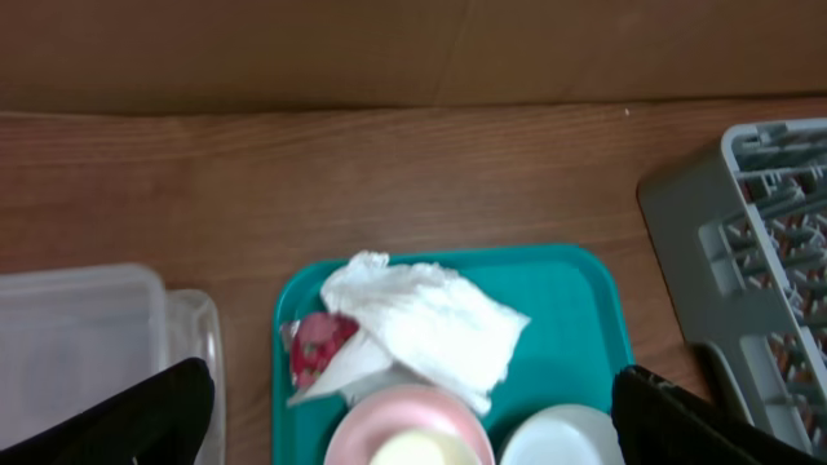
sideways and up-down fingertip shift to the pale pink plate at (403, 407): 0.8 cm left / 17.1 cm down
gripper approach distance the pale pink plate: 14.4 cm
